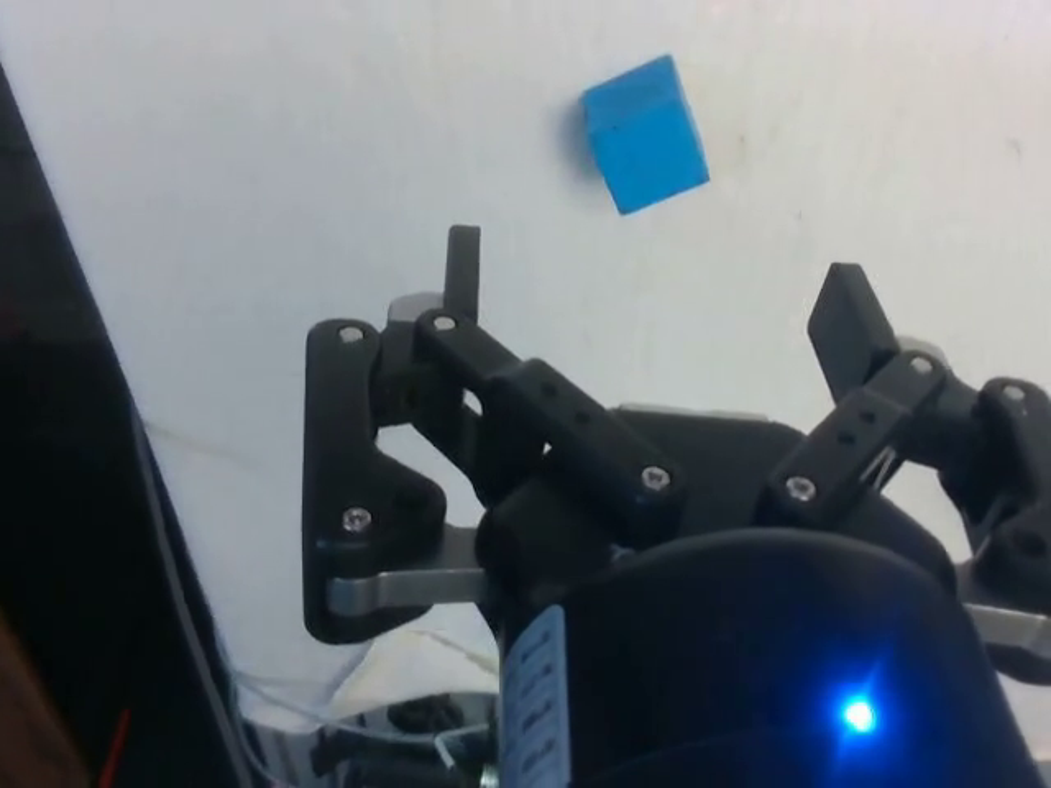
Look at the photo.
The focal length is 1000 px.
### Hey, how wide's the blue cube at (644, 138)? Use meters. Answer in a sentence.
The breadth of the blue cube at (644, 138) is about 0.050 meters.

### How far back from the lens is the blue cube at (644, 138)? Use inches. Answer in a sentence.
From where the picture was taken, the blue cube at (644, 138) is about 19.3 inches away.

